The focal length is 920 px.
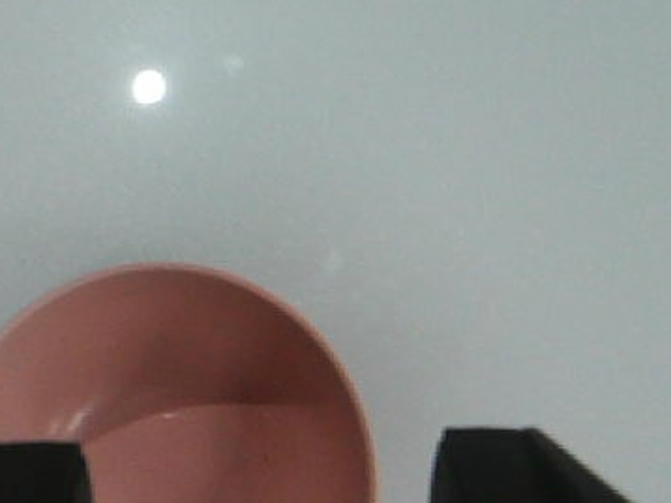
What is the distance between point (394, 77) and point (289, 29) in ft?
0.161

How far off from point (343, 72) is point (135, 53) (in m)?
0.088

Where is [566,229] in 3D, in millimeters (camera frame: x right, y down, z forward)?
(88, -8, 365)

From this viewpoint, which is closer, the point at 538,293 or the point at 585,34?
the point at 538,293

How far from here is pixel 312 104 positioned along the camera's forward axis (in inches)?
14.90

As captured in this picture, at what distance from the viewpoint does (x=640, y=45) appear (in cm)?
39.2

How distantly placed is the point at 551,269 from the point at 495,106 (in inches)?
2.79

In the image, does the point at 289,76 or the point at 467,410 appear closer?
the point at 467,410

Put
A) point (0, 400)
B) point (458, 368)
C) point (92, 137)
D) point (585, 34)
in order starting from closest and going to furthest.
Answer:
1. point (0, 400)
2. point (458, 368)
3. point (92, 137)
4. point (585, 34)

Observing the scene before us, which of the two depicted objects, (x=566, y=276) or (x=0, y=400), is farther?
(x=566, y=276)

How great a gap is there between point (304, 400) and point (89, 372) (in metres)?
0.076

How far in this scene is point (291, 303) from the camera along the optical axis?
349 mm

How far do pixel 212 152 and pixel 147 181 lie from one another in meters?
0.029

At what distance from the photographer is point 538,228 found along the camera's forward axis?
0.364 meters

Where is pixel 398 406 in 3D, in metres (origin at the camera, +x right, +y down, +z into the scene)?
(0.022, 0.056, 0.339)

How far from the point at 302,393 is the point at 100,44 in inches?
7.08

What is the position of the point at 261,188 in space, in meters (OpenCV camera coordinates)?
(-0.029, -0.025, 0.365)

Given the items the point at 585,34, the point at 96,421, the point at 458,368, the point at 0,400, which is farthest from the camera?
the point at 585,34

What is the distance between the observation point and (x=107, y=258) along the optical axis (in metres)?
0.352

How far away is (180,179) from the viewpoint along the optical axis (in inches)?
14.36

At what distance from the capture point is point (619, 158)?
375 millimetres

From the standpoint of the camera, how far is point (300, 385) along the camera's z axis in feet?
0.990

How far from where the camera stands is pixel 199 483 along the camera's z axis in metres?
0.314
